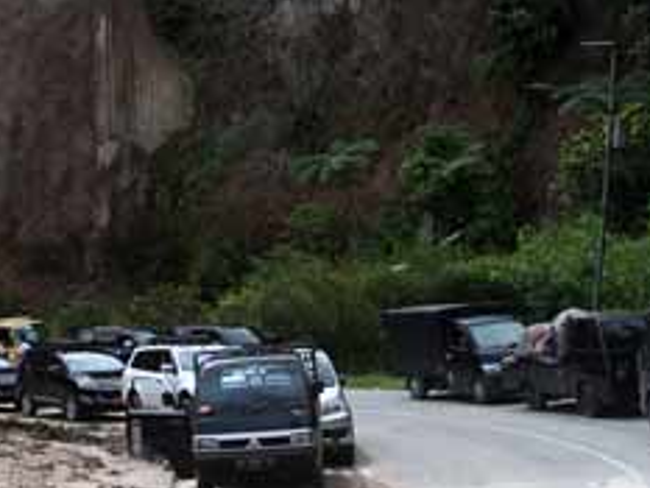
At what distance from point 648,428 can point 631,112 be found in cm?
2011

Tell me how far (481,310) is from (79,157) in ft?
85.0

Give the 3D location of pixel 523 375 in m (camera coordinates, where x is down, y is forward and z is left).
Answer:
(2.45, 31.15, -3.70)

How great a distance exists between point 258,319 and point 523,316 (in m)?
7.40

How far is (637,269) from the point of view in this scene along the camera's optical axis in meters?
38.5

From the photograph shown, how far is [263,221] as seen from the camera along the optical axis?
52726 millimetres

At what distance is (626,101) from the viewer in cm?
4516

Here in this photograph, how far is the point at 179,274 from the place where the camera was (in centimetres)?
5455

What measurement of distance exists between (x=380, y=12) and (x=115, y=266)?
42.0 feet

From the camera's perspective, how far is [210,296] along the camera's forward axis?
51.1m

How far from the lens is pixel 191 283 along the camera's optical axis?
5183cm

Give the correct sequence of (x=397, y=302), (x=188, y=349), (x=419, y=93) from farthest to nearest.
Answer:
(x=419, y=93) → (x=397, y=302) → (x=188, y=349)

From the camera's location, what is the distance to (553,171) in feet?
157

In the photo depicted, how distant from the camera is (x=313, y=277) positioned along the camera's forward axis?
144 ft

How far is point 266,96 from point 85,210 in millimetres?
7892

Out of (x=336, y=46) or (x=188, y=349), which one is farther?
(x=336, y=46)

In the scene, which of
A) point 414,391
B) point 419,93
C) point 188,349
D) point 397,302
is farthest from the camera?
point 419,93

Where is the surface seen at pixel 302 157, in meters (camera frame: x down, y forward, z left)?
(-2.85, 53.09, 0.73)

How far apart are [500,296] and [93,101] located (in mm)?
21826

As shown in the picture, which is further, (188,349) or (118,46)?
(118,46)

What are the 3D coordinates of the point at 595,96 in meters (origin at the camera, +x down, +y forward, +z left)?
(-4.14, 45.57, -7.50)

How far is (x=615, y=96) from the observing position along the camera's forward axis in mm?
43326
